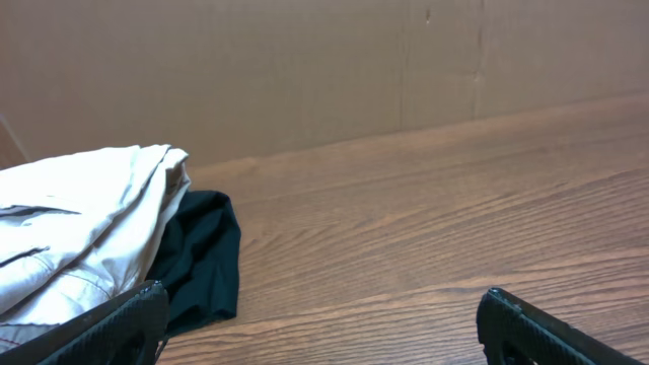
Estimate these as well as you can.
the point at (48, 22) depth from viewpoint: 48 centimetres.
the point at (414, 228) distance from the point at (48, 266): 33 centimetres.
distance from the point at (48, 22) to the point at (61, 218): 39 centimetres.
viewer distance to the point at (437, 84): 60 centimetres.
the point at (48, 266) camera distance: 22 centimetres.
